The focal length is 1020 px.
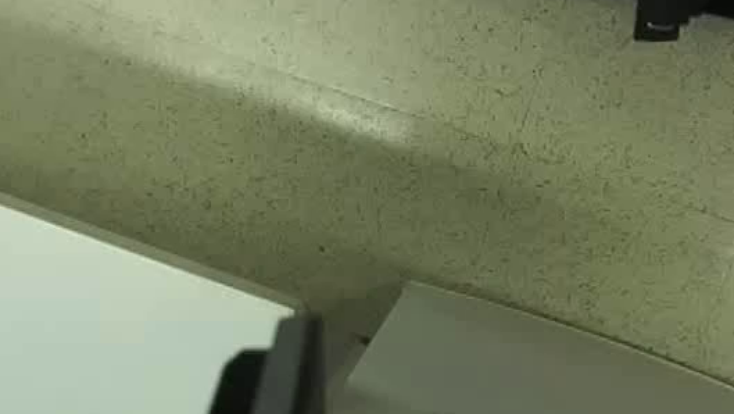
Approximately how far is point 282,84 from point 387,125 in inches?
5.73

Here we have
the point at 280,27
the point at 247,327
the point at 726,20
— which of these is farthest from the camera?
the point at 280,27

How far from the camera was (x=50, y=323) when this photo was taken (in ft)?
2.15

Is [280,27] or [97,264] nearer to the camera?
[97,264]

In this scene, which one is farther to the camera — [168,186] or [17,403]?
[168,186]

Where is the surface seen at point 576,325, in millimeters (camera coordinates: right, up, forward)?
(267, -151, 1279)

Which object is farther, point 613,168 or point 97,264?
point 613,168

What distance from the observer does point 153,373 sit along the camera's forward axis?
647 millimetres

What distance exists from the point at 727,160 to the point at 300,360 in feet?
3.83

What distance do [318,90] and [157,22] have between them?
22.7 centimetres

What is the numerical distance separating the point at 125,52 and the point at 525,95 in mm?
519

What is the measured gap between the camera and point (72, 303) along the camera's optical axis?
0.65m

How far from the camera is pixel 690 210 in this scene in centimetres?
123.5

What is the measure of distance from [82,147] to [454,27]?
0.52 m

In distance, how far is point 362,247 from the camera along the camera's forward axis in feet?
4.33

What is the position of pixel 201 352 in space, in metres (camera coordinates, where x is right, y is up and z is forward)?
(-0.103, -0.091, 0.641)

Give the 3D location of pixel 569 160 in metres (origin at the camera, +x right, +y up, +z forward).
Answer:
(0.252, 0.057, 1.255)

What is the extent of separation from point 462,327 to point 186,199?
16.82 inches

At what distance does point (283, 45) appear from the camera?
130.5 centimetres

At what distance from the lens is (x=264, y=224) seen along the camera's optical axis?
1.34 m

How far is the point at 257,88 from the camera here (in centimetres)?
131.9

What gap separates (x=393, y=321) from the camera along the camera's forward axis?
1098 millimetres

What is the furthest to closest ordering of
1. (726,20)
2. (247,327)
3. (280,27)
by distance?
(280,27)
(726,20)
(247,327)
